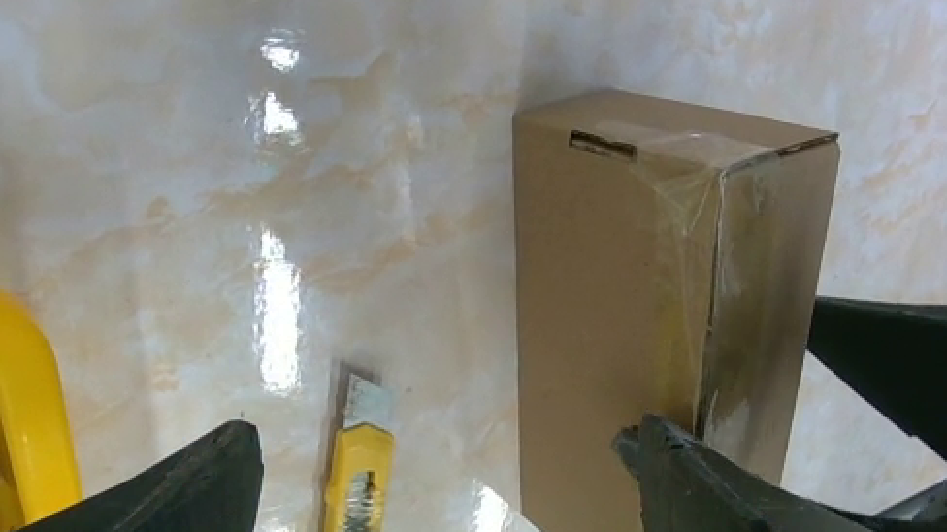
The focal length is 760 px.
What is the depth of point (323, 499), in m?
0.280
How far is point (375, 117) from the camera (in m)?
0.235
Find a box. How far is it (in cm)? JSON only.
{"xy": [674, 218], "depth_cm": 21.2}
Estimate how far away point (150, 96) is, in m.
0.197
